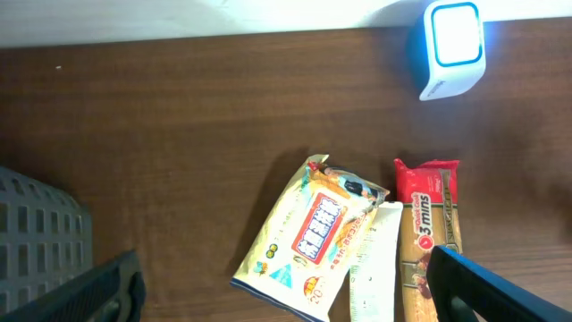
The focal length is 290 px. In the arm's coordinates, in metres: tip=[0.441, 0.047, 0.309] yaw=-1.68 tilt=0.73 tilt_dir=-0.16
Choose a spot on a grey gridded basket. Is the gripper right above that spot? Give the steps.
Grey gridded basket: at (46, 256)
Going straight down, the gripper lands at: (275, 247)
Offset right in the image ≈ -0.235 m
Offset up in the image ≈ -0.010 m
Image right, in the arm's axes = (cos(yaw), sin(yaw)) = (cos(-1.68), sin(-1.68)) = (-0.109, -0.994)
Image up, in the arm's axes = (-sin(yaw), cos(yaw)) = (0.994, -0.109)
Move = offset right * image right + offset up * image up = -0.235 * (-0.109, -0.994) + (-0.010) * (0.994, -0.109) = (0.016, 0.235) m
Goal = tip + move = (0.441, 0.047) + (0.016, 0.235) = (0.457, 0.282) m
Distance to move = sqrt(0.016^2 + 0.235^2) = 0.236 m
Lined up (within 0.02 m)? 0.236 >= 0.02, so no
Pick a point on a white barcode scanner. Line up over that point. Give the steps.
White barcode scanner: at (445, 41)
Going straight down, the gripper lands at: (275, 247)
Offset right in the image ≈ 0.236 m
Offset up in the image ≈ 0.284 m
Image right, in the arm's axes = (cos(yaw), sin(yaw)) = (cos(-1.68), sin(-1.68)) = (-0.109, -0.994)
Image up, in the arm's axes = (-sin(yaw), cos(yaw)) = (0.994, -0.109)
Move = offset right * image right + offset up * image up = 0.236 * (-0.109, -0.994) + 0.284 * (0.994, -0.109) = (0.257, -0.266) m
Goal = tip + move = (0.441, 0.047) + (0.257, -0.266) = (0.698, -0.219) m
Distance to move = sqrt(0.257^2 + (-0.266)^2) = 0.370 m
Already lined up (within 0.02 m)? 0.370 >= 0.02, so no
